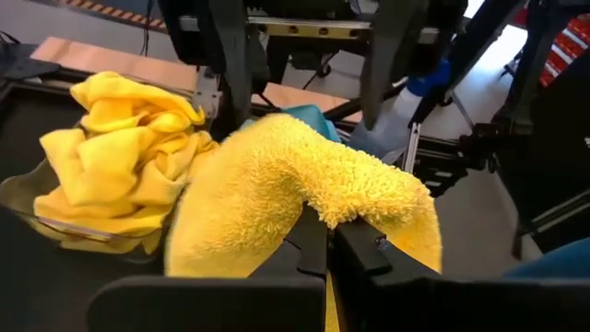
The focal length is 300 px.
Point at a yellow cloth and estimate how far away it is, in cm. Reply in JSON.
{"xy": [122, 161], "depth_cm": 33.8}
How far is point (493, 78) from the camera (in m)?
3.404
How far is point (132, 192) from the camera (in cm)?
35.9
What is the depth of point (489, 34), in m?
0.478
